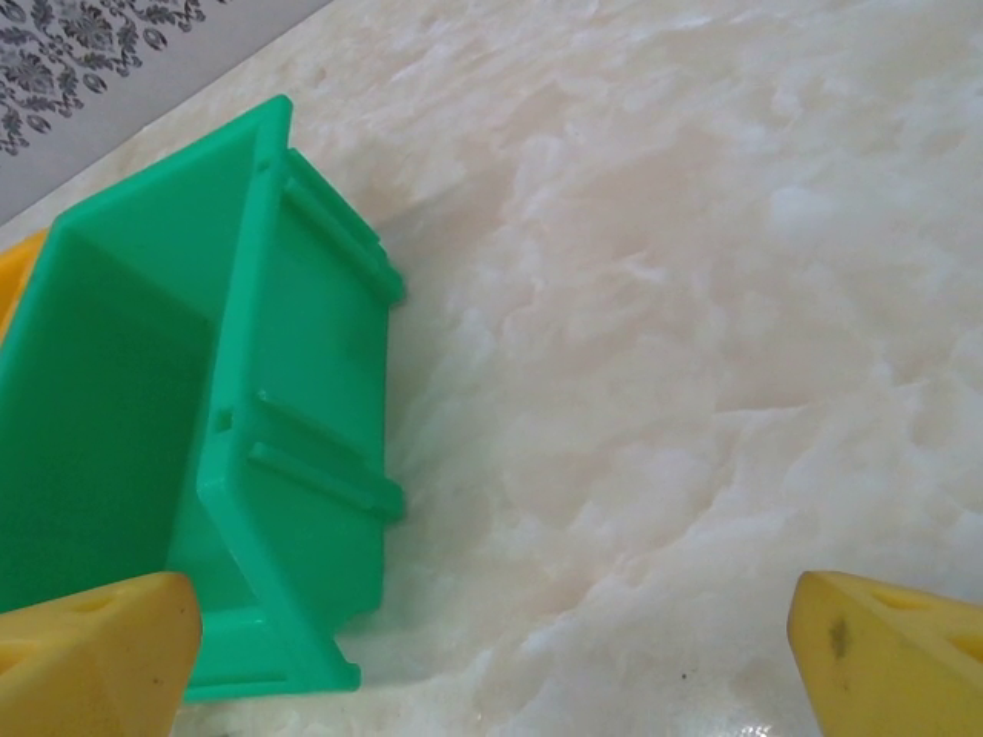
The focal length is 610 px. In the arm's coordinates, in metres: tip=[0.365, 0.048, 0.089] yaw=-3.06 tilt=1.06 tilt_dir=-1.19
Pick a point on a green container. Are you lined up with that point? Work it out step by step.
Green container: pixel (192, 360)
Going straight down, the gripper lands at: (634, 652)
Offset right in the image ≈ -0.176 m
Offset up in the image ≈ 0.124 m
Image right, in the arm's axes = (cos(yaw), sin(yaw)) = (cos(-3.06), sin(-3.06)) = (-0.997, -0.082)
Image up, in the arm's axes = (-sin(yaw), cos(yaw)) = (0.082, -0.997)
Move = offset right · image right + offset up · image up = -0.176 · (-0.997, -0.082) + 0.124 · (0.082, -0.997) = (0.186, -0.109) m
Target = tip + move = (0.365, 0.048) + (0.186, -0.109) = (0.551, -0.061) m
Distance to move = √(0.186² + (-0.109)²) = 0.216 m
Lined up (within 0.02 m)? 0.216 ≥ 0.02, so no
